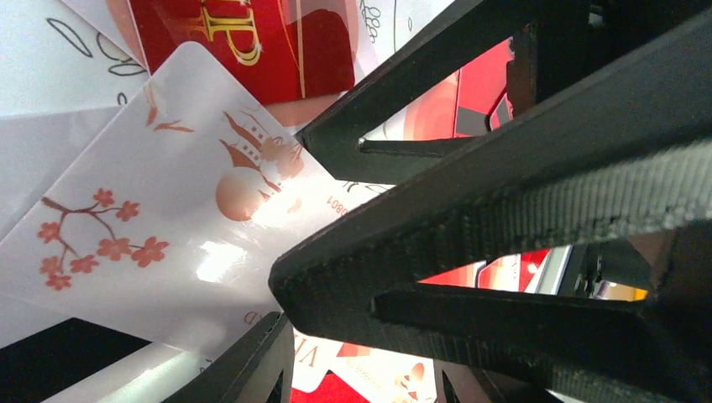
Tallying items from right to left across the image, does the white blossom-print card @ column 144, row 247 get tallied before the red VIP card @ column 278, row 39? No
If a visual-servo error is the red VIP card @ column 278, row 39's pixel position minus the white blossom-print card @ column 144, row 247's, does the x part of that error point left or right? Right
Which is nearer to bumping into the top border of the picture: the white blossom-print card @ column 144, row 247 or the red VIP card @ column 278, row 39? The red VIP card
